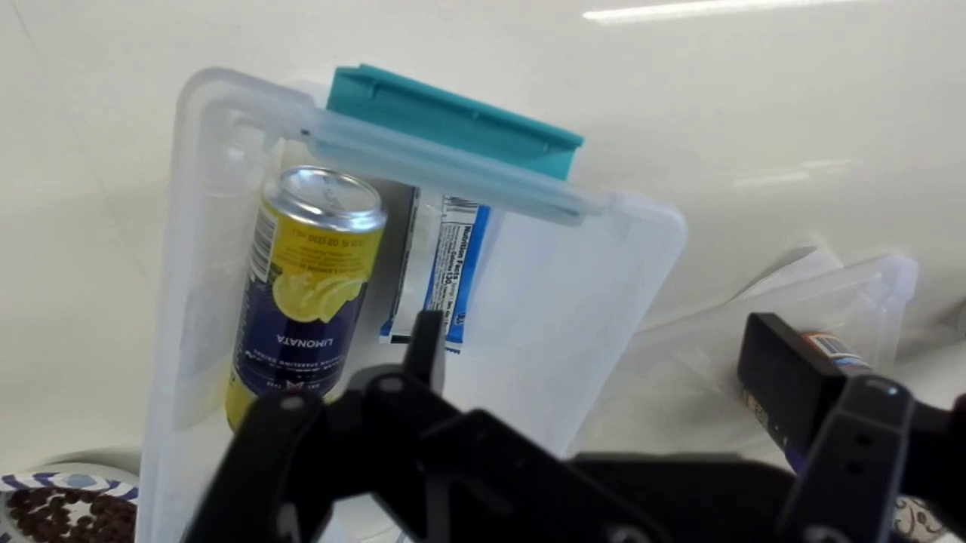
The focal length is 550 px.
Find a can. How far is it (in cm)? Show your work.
Location: (320, 223)
Opposite edges: (245, 290), (357, 318)
Apparent size = sqrt((357 - 245)^2 + (318 - 290)^2) = 115 px
Actual size: about 5.4 cm
Distance = focal length * actual size / apparent size = 550 * 5.4 / 115 = 25.8 cm
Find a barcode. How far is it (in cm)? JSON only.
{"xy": [266, 223], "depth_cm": 24.5}
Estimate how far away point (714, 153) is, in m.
0.324
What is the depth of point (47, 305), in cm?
30.0
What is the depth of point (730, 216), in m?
0.347
